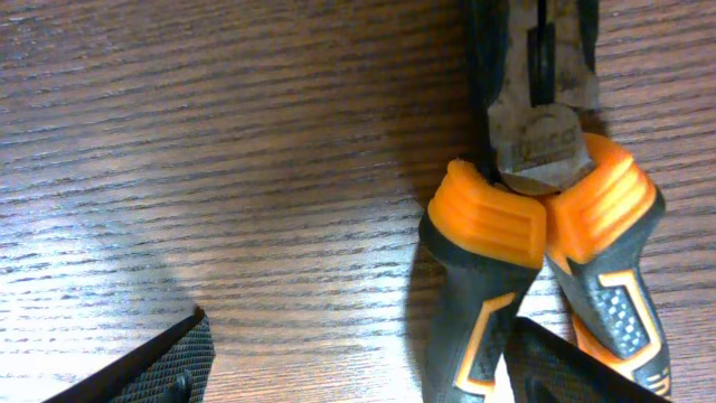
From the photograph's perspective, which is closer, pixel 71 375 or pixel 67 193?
pixel 67 193

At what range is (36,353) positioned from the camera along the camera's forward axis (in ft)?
0.325

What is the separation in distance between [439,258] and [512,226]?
1.4 centimetres

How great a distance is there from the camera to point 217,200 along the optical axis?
0.080 metres

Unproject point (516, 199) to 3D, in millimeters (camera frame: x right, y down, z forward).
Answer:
(28, 0, 63)

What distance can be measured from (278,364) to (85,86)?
0.084m

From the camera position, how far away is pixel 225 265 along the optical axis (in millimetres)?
88

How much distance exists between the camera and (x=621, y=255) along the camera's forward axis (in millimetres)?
65

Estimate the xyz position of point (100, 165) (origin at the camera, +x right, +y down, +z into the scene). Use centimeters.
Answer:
(-5.3, -0.7, 7.5)

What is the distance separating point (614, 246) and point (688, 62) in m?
0.041

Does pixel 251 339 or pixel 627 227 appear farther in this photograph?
pixel 251 339

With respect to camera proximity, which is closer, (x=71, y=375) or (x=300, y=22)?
(x=300, y=22)

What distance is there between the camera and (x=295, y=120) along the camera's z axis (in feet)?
0.238

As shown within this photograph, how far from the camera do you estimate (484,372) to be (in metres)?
0.080

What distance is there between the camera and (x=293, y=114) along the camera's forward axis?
2.83 inches

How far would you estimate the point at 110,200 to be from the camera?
0.259ft

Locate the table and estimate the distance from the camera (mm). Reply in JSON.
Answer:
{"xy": [102, 258], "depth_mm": 85}
